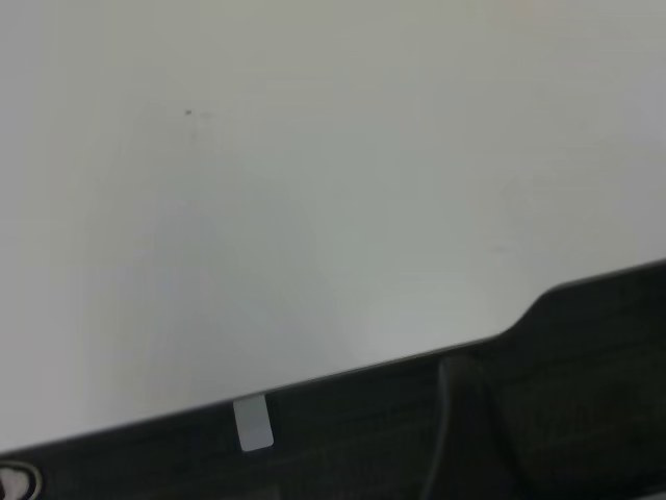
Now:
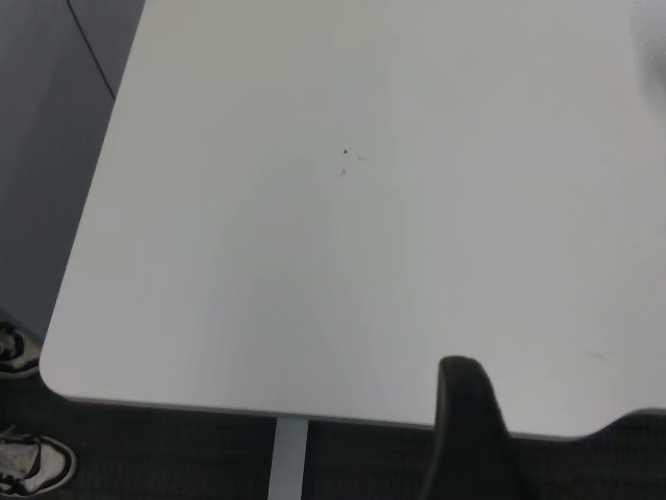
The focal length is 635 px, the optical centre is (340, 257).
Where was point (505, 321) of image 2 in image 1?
[402, 243]
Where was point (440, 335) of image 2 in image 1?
[344, 277]
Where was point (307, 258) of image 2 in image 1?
[187, 239]
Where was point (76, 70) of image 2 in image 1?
out of view
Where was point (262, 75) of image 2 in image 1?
[74, 49]
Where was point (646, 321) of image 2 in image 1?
[533, 201]
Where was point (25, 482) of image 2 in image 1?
out of view
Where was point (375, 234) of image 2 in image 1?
[250, 193]
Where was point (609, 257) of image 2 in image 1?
[484, 148]
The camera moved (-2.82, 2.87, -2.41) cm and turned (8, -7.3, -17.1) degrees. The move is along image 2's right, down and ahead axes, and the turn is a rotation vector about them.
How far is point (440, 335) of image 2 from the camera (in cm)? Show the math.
Same point in image 1: (344, 277)
Lens distortion: small
Corrected for the turn = (344, 277) rotated by (-8, 7.3, 17.1) degrees = (405, 379)
Parallax in y = 379 - 335 = 44 px
Pixels from centre = 379 - 257 = 122 px
Depth = (focal length * move down - pixels from centre * move ahead) / parallax = (635 * 2.87 - 122 * (-2.41)) / 44 = (1822.45 - (-294.02)) / 44 = 2116.47 / 44 = 48.1 cm
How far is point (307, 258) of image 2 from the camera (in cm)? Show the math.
Same point in image 1: (187, 239)
Lens distortion: small
Corrected for the turn = (187, 239) rotated by (-8, 7.3, 17.1) degrees = (268, 295)
Parallax in x = 268 - 307 = -39 px
Pixels from centre = 268 - 340 = -72 px
Depth = (focal length * move right - pixels from centre * move ahead) / parallax = (635 * (-2.82) - (-72) * (-2.41)) / (-39) = (-1790.7 - 173.52) / (-39) = -1964.22 / (-39) = 50.4 cm
